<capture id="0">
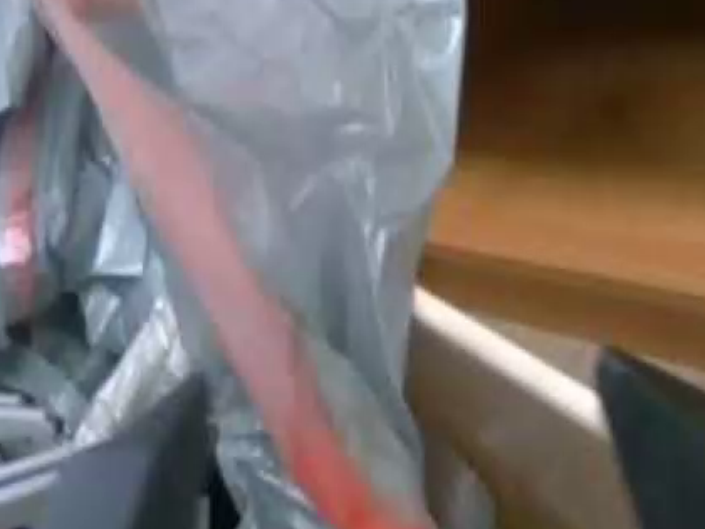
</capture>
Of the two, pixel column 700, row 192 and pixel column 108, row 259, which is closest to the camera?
Pixel column 700, row 192
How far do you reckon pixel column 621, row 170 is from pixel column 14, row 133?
521 mm
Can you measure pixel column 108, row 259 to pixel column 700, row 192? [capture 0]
498 mm
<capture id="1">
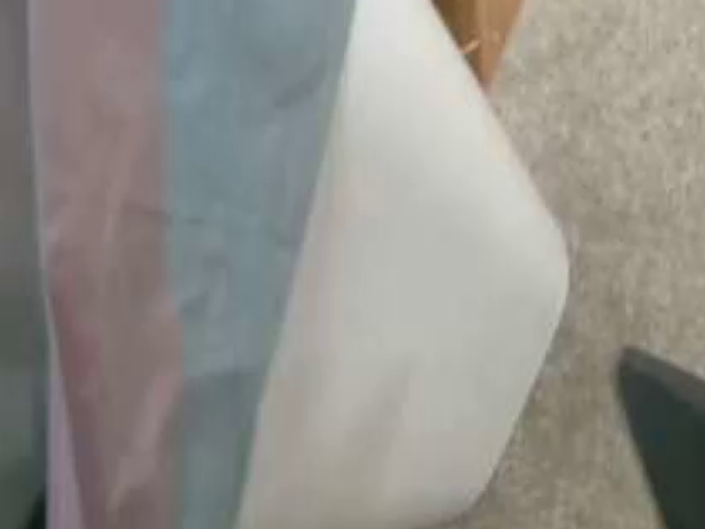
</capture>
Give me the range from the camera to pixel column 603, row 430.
376 mm
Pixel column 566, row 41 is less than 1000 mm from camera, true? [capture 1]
Yes
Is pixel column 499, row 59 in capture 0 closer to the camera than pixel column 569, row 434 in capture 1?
No
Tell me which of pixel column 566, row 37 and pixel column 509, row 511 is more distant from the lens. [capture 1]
Pixel column 566, row 37
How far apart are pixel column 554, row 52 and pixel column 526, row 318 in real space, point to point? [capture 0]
167 mm
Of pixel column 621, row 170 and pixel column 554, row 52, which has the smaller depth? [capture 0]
Pixel column 621, row 170
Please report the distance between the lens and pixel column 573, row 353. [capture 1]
397 mm
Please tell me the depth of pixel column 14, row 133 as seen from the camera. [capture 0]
743 mm
